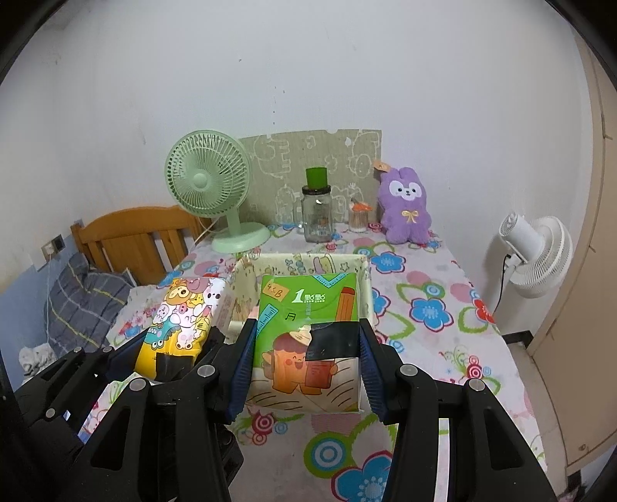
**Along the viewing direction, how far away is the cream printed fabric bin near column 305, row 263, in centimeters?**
I'd estimate 36.7 cm.

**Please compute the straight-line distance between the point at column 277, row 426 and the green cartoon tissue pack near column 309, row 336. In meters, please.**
0.204 m or so.

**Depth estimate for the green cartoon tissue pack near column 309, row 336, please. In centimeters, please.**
10.4 cm.

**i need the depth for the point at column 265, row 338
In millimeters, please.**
Depth: 106 mm.

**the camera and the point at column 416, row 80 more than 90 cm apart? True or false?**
False

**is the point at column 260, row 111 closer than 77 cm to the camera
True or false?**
True

